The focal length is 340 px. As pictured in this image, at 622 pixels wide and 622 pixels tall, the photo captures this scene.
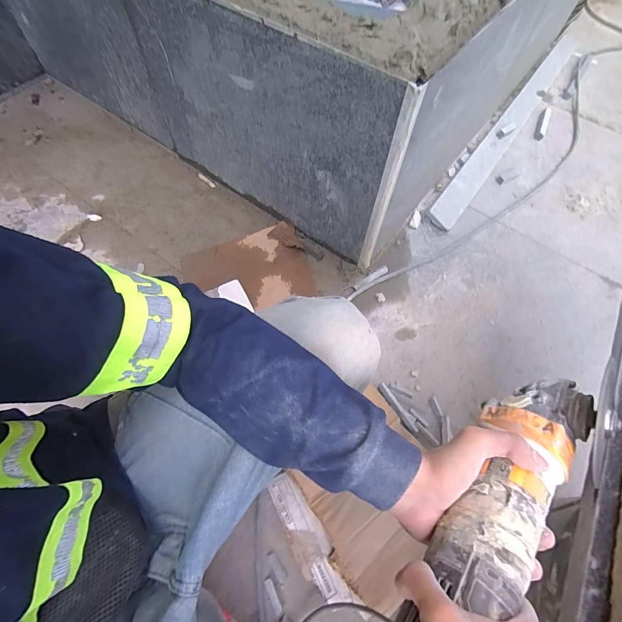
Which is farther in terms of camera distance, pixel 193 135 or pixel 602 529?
pixel 193 135

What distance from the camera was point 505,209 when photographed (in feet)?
2.917

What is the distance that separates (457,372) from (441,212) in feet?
1.314

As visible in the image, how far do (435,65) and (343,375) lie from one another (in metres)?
0.453

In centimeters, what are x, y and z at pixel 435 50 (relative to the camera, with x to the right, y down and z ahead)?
(17.7, -37.0, 48.2)

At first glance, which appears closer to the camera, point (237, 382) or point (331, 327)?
point (237, 382)

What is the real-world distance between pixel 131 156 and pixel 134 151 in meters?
0.019

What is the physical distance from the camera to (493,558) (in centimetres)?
22.1

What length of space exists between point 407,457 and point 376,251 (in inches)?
22.79

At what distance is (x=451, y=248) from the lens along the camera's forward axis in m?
0.825

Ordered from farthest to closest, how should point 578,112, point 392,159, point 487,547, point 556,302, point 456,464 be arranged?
point 578,112, point 556,302, point 392,159, point 456,464, point 487,547

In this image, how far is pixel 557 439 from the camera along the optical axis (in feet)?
0.875

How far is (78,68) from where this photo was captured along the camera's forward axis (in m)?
0.862

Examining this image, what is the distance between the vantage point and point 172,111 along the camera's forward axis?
2.513 ft

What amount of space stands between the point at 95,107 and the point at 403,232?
2.748 feet

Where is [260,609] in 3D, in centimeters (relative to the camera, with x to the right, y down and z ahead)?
(-7.4, 43.9, 50.0)

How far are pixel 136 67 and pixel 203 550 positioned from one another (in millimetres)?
899

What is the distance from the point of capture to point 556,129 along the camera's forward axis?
105.7 cm

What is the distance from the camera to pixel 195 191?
864mm

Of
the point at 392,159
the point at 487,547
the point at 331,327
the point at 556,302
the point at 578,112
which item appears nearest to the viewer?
the point at 487,547

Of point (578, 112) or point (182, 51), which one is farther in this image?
point (578, 112)

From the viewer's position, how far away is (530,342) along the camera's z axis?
73.6cm

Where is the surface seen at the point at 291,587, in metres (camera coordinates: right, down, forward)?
(-0.029, 0.418, 0.515)
